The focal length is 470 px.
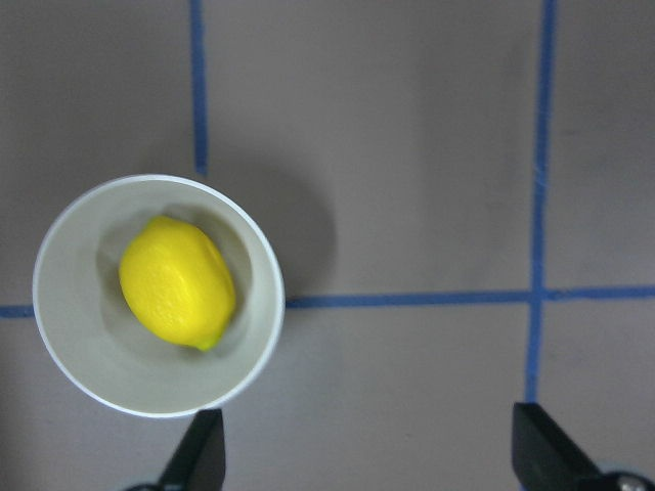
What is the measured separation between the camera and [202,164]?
34.4 cm

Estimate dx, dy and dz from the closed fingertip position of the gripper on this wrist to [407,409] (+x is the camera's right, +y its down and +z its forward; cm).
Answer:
(4.7, 7.0, 20.7)

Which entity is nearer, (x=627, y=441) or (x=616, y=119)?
(x=616, y=119)

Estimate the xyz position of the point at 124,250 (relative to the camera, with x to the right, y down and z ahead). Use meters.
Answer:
(-0.146, 0.005, 0.331)

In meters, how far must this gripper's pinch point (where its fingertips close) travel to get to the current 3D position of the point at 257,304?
0.183

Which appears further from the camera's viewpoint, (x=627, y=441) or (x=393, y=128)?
(x=627, y=441)

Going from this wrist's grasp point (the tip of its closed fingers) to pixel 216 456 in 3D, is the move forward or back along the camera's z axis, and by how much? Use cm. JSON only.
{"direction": "back", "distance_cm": 2.2}

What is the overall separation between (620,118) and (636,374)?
194 mm

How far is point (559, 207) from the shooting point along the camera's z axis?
34.5 centimetres

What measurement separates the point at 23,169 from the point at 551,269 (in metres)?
0.397

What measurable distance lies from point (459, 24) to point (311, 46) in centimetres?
10.4

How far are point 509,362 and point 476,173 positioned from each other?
0.479ft

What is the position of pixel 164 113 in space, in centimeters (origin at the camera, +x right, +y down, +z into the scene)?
(-12.2, -9.3, 33.9)

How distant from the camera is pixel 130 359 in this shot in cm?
32.7

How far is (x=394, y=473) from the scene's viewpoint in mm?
373

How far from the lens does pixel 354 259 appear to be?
1.154 ft

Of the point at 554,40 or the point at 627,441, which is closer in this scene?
the point at 554,40

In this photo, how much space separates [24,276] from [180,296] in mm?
154

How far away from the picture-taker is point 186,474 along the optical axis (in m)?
0.111

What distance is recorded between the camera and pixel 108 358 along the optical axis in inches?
12.43

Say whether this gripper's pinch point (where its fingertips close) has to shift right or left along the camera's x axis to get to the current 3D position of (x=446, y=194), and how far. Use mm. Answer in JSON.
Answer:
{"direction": "right", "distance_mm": 72}

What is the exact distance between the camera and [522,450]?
0.138 m

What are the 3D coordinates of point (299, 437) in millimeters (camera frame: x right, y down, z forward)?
(-27, 153, 370)

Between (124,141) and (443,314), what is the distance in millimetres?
267

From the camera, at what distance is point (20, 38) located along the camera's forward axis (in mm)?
334
